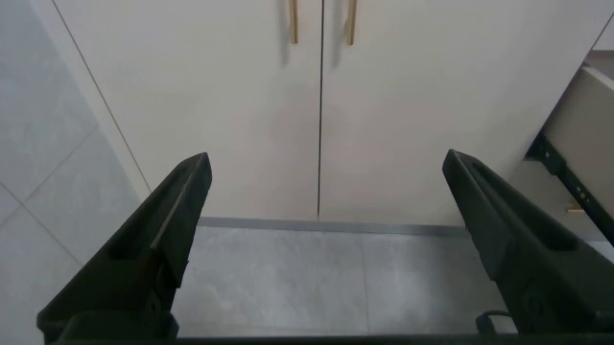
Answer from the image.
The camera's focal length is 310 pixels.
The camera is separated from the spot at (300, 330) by 28.5 inches.
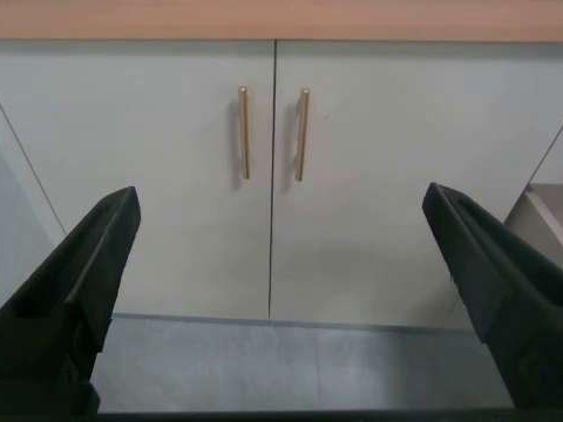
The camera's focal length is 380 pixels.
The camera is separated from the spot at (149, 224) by 27.7 inches.
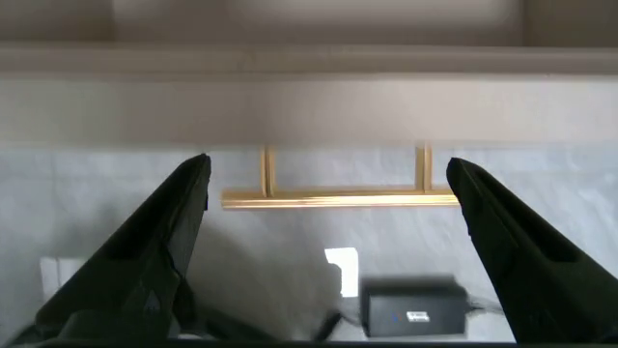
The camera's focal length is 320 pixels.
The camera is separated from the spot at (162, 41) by 10.2 inches.
